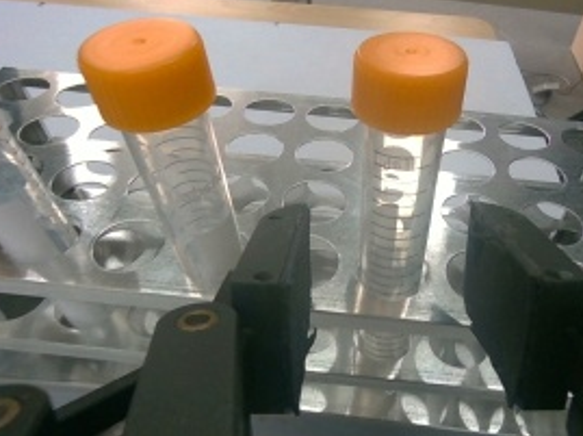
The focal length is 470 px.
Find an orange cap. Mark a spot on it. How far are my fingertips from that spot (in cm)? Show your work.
Where the fingertips would meet: pixel (392, 274), depth ≈ 11.2 cm
Orange cap: pixel (144, 59), depth ≈ 7.6 cm
Ahead = object depth - fingertip depth = 7.6 - 11.2 = -3.6 cm
Right of the fingertips ≈ -4.3 cm
Down from the fingertips ≈ -3.7 cm
Distance = sqrt(ahead^2 + right^2 + down^2) = sqrt((-3.6)^2 + (-4.3)^2 + (-3.7)^2) = 6.7 cm
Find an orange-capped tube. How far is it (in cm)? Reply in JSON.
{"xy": [408, 63], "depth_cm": 8.1}
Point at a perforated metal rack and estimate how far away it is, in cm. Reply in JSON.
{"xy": [555, 168], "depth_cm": 15.8}
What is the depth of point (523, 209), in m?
0.134
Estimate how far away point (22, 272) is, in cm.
11.9
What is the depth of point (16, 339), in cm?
14.1
